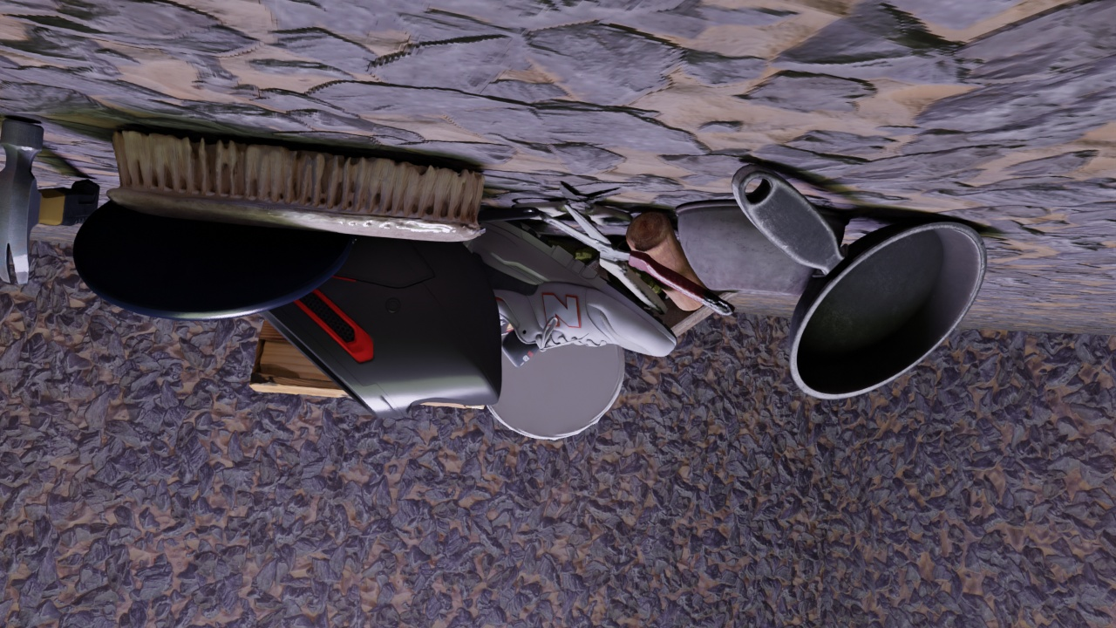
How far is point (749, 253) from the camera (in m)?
0.654
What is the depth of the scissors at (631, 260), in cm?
73.0
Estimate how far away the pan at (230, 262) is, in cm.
64.1
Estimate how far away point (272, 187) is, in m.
0.561
